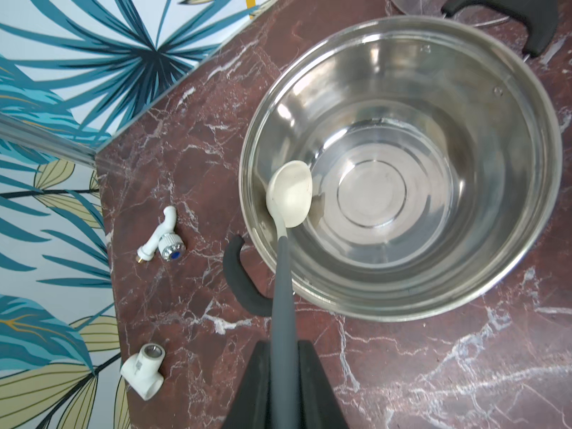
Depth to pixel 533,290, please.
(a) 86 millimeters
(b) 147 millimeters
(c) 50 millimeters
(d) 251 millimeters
d
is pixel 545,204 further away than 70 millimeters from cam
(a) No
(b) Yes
b
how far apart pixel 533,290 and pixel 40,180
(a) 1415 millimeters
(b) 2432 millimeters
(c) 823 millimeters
c
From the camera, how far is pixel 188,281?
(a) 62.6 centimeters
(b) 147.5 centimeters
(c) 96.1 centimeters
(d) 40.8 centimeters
d
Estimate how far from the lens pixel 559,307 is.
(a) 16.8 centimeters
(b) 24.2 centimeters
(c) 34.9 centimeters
b
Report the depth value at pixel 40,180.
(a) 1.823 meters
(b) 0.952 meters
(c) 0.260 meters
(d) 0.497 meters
d
